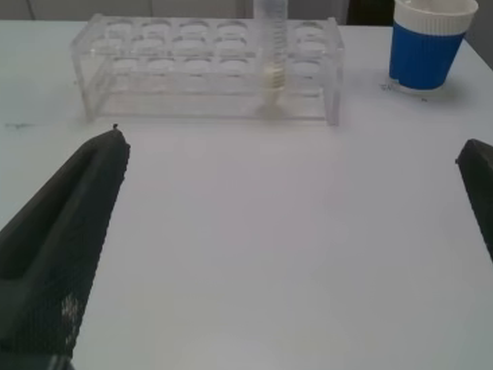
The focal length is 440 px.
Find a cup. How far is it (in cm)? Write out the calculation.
Pixel: (435, 11)
Opposite edges: (392, 37), (460, 43)
Apparent size = √((460 - 392)² + (43 - 37)²) = 68 px
Physical size ≈ 6.4 cm
Depth = focal length · physical size / apparent size = 440 · 6.4 / 68 = 41.4 cm
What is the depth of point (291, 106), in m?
0.427
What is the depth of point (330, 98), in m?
0.407
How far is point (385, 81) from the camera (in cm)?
48.2
